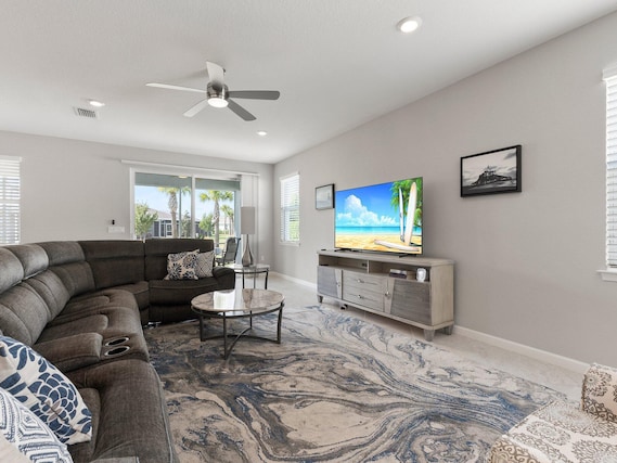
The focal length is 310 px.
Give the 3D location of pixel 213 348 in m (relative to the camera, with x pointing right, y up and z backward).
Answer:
(-0.84, -1.03, -2.72)

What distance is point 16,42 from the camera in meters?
2.44

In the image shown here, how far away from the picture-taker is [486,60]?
2.81 meters

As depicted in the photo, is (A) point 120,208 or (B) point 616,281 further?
(A) point 120,208

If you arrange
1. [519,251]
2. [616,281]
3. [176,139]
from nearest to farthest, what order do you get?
1. [616,281]
2. [519,251]
3. [176,139]

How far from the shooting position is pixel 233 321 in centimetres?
347

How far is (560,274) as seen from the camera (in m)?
2.49

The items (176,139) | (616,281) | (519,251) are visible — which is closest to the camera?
(616,281)

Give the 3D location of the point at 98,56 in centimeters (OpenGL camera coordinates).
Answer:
(-184, 152, -268)

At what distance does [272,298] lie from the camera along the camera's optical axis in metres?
2.83

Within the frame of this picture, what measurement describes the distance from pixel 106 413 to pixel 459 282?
3100 mm

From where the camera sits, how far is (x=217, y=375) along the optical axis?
224 cm

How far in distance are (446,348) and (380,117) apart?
2928mm

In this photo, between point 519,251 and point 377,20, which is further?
point 519,251

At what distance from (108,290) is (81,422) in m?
2.55

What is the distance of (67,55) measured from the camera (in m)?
2.65

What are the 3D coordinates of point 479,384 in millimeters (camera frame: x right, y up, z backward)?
(1171, -1048, -2145)

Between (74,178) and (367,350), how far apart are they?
5484mm

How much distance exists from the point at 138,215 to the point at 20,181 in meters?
1.73

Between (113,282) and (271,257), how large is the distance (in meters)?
3.96

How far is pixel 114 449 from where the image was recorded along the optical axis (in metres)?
0.89

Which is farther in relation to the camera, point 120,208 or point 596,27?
point 120,208

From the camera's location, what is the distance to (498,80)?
2.87 m
